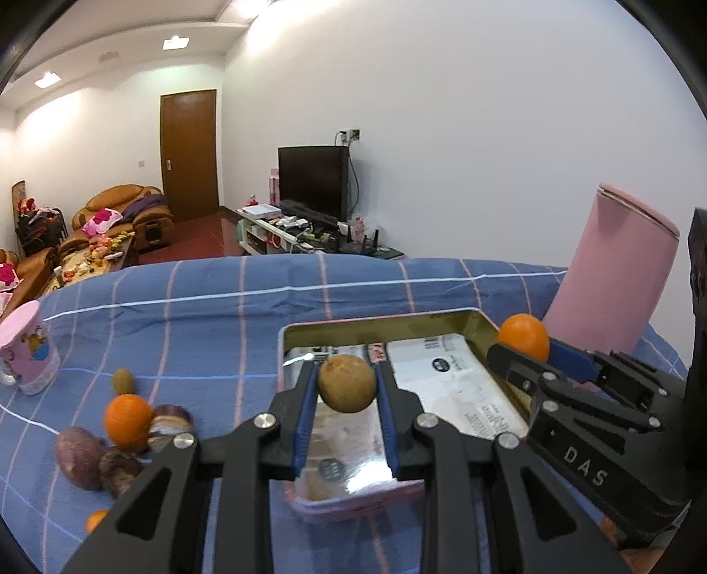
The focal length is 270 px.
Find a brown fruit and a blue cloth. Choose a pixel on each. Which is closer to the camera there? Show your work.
Brown fruit: at (347, 383), depth ≈ 10.2 cm
Blue cloth: at (199, 318), depth ≈ 25.5 cm
Comparison: 10.2 < 25.5
Closer: brown fruit
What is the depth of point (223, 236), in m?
2.95
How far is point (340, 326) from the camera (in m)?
0.24
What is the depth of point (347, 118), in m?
1.40
